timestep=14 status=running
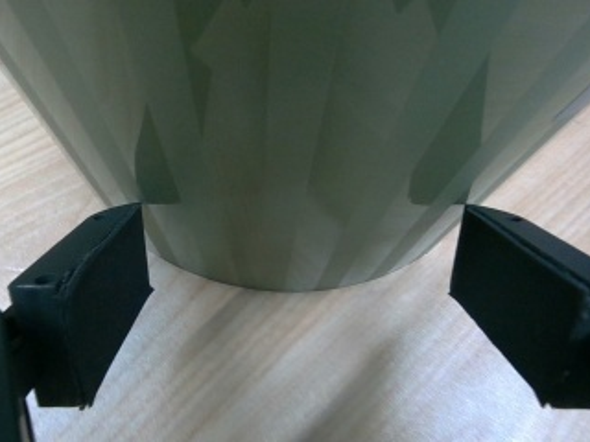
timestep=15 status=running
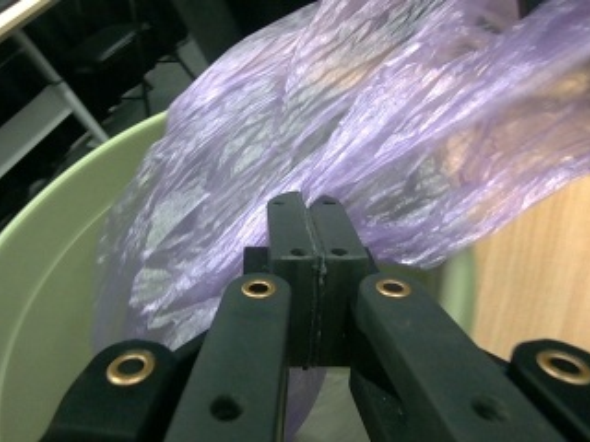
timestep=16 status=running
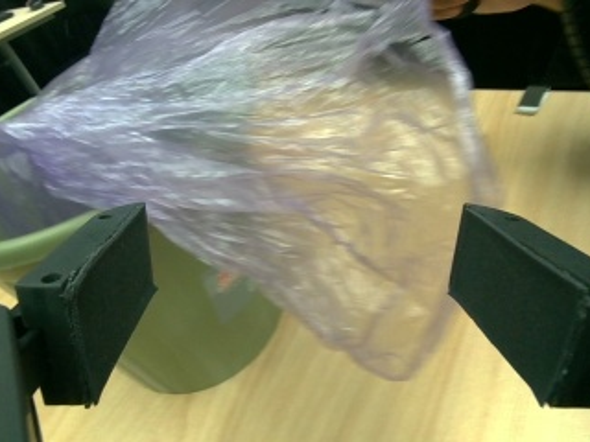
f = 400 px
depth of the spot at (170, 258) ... 0.212 m
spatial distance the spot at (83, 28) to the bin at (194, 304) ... 2.298 m
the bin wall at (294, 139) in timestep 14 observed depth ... 0.070 m
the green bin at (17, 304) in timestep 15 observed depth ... 0.192 m
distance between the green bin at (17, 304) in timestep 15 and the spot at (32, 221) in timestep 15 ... 0.043 m
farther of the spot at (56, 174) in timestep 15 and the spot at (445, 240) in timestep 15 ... the spot at (56, 174) in timestep 15
